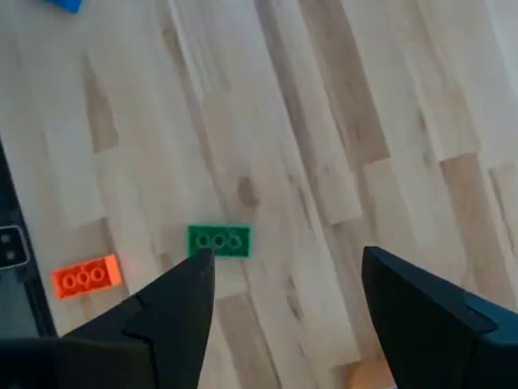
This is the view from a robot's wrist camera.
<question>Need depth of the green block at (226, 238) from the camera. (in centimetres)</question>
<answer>36.6 centimetres, roughly.</answer>
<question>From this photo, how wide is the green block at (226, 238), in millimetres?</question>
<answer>Something like 32 millimetres.</answer>
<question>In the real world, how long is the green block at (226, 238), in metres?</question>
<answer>Somewhere around 0.065 metres.</answer>
